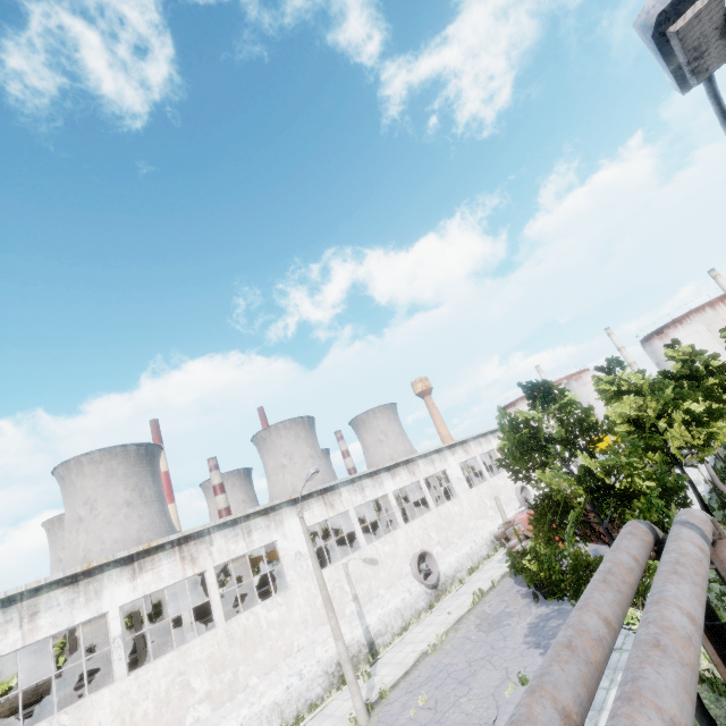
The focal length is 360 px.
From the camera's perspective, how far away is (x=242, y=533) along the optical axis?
795 inches

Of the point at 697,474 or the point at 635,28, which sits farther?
the point at 697,474

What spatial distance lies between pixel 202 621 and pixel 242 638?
1674 centimetres

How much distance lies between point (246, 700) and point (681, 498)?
19560mm

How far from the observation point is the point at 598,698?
37.2ft

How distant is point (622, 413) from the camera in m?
20.5

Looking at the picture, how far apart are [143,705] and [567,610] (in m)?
18.9

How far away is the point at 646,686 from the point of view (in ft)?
11.6

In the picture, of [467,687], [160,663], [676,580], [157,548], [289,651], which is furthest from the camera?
[289,651]

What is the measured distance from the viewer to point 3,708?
23.5 m

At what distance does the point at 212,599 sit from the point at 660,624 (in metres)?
19.4

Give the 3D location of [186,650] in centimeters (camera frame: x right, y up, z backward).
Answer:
(-793, -1292, -1631)

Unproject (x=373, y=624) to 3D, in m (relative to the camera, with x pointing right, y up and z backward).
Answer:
(0.66, -15.94, -22.12)

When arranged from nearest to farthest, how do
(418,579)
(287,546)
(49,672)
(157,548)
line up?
(157,548)
(287,546)
(418,579)
(49,672)

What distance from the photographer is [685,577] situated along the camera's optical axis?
17.2 ft

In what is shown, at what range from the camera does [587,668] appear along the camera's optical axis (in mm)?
4434

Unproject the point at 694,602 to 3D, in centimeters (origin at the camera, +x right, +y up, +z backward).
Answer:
(440, -318, -482)

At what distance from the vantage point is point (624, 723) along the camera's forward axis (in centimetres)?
322

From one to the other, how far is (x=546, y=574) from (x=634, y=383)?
15368 mm

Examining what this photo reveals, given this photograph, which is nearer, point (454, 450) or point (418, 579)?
point (418, 579)

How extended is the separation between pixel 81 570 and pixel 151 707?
246 inches

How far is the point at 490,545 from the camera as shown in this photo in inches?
1266

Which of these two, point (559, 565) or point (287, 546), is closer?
point (559, 565)
